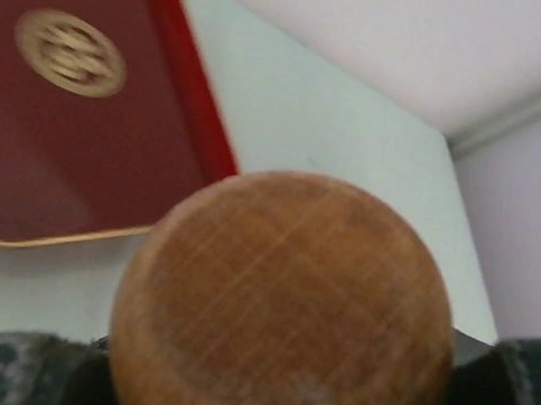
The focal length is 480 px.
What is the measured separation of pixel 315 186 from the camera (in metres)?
0.07

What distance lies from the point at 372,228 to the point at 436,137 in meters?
0.58

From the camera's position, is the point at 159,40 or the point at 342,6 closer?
the point at 159,40

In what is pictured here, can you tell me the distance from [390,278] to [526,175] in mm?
567

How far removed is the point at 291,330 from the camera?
5.9 centimetres

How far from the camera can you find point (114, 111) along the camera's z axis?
29.3cm

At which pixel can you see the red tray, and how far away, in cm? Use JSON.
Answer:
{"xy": [16, 141], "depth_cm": 24.5}

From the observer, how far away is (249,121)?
1.224 feet

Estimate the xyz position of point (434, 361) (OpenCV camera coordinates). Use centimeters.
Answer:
(2.1, 2.0, 5.9)

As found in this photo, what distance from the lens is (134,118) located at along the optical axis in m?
0.30

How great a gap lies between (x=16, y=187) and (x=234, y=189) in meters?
0.20

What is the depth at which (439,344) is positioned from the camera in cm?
6.1

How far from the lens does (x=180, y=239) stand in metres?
0.07

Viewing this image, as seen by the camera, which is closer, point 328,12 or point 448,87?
point 328,12

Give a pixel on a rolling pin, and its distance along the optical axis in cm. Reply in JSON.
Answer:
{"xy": [279, 309], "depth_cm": 6.0}

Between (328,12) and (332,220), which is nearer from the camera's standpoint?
(332,220)

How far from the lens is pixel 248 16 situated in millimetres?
430

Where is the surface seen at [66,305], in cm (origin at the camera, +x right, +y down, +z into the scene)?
(-9.6, 4.9, 23.1)

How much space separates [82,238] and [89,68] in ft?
0.38
